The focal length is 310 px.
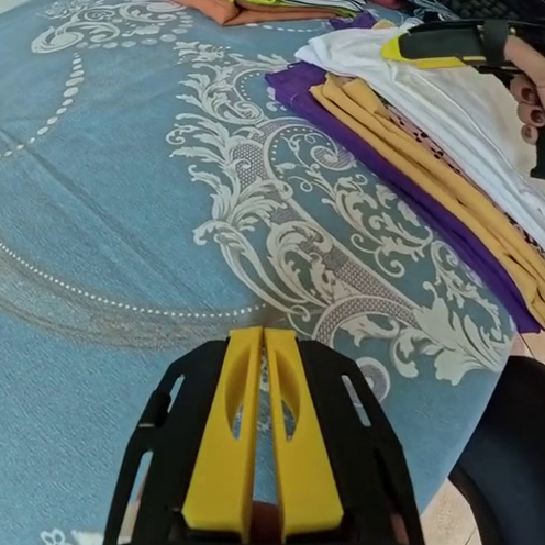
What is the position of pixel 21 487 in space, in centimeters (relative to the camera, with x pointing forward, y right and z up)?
(14.2, -19.0, -14.6)

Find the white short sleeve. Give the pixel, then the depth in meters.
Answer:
[490,125], 0.348 meters

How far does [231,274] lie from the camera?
0.835ft

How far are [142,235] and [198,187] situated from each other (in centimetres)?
7.1

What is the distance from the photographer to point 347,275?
278 millimetres

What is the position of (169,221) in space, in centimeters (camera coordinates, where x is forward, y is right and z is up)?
(26.4, -8.9, 4.7)

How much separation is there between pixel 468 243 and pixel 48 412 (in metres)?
0.43

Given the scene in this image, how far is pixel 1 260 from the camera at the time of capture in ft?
0.71

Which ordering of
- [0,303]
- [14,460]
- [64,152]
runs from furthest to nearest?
1. [64,152]
2. [0,303]
3. [14,460]

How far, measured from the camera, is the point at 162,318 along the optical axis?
226 millimetres

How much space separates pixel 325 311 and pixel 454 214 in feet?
0.64

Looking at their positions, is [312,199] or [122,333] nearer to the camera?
[122,333]

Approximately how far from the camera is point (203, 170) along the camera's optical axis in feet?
0.97

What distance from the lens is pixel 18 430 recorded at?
162mm

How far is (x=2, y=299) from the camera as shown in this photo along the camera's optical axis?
20.3cm

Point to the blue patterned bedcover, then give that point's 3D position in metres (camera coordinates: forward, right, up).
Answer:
(7, 247), at (0.223, -0.240, 0.037)

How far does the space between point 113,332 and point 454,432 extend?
1.025ft

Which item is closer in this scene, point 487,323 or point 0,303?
point 0,303

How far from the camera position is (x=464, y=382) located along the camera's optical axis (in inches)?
10.08
